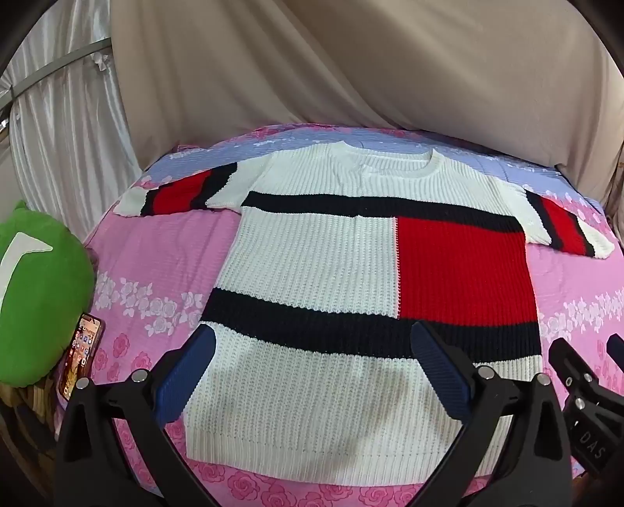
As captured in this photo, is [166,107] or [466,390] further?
[166,107]

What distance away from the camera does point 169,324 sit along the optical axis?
0.254 m

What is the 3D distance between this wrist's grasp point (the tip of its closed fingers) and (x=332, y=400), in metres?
0.123

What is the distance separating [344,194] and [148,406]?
0.376m

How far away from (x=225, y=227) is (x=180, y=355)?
11.91 inches

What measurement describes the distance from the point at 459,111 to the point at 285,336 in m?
0.589

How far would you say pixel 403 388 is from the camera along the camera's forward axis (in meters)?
0.195

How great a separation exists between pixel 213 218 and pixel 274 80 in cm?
41.7

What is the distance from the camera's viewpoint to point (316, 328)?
0.244m

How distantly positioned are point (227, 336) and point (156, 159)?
2.028 feet

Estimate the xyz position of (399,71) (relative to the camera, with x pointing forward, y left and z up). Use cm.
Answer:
(39.0, -19.4, 40.1)

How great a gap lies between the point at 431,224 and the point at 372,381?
23.9 centimetres

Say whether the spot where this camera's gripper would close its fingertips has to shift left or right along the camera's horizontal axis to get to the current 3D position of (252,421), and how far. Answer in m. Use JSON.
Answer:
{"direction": "left", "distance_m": 0.055}

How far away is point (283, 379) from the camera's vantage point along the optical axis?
8.36 inches

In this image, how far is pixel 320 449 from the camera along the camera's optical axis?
0.539 ft

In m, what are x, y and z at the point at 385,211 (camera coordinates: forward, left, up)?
(0.349, -0.113, 0.066)

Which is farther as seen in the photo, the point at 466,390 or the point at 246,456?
the point at 246,456

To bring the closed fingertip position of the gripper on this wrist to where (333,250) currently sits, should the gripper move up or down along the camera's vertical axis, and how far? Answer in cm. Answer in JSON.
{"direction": "up", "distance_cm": 4.0}

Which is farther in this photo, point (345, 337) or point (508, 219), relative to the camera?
point (508, 219)

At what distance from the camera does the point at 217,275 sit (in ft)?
0.975

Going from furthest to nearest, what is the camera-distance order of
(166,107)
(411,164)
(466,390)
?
(166,107) > (411,164) > (466,390)

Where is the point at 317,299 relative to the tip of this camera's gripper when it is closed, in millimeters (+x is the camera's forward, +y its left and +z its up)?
(136, -7, -15)

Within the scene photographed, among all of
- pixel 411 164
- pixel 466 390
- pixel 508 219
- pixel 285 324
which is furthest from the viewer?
pixel 411 164

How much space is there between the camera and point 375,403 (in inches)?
7.42

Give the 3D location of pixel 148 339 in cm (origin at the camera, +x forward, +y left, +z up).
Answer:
(24.2, 20.7, -10.9)

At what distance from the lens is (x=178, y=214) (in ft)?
1.289

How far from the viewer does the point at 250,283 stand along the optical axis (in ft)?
0.934
